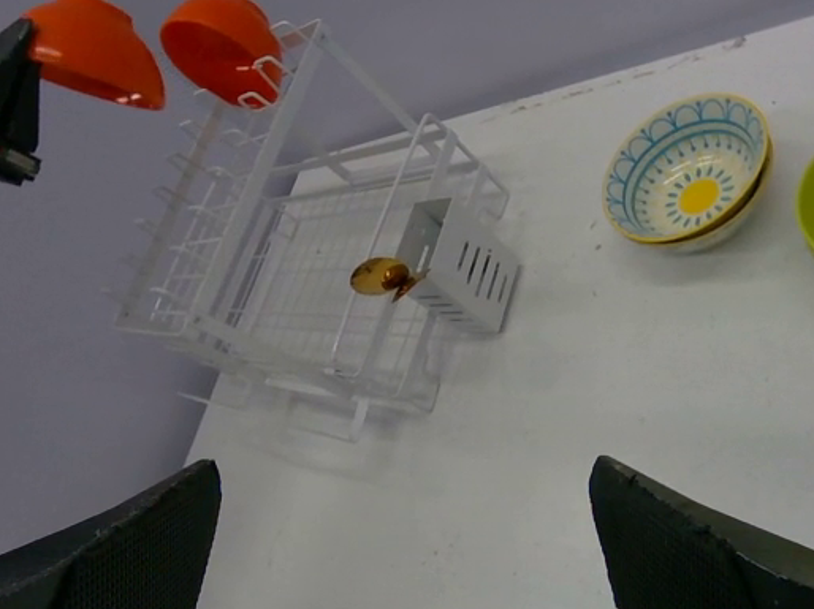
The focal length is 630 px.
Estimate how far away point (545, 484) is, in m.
0.510
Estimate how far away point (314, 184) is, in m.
0.954
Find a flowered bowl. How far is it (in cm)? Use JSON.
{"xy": [678, 176], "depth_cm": 50.6}
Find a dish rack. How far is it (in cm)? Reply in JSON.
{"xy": [263, 321], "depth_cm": 89.7}
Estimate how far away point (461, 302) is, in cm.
55.1
